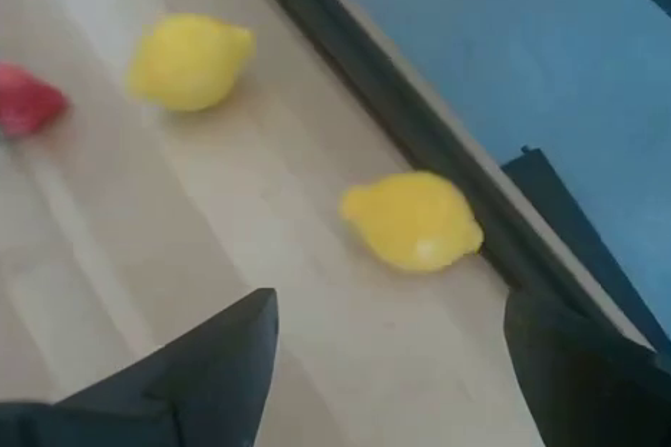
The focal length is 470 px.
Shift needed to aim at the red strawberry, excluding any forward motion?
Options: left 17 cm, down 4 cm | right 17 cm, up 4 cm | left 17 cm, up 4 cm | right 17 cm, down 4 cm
left 17 cm, up 4 cm
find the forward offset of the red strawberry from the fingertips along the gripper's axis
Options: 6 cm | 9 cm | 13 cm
13 cm
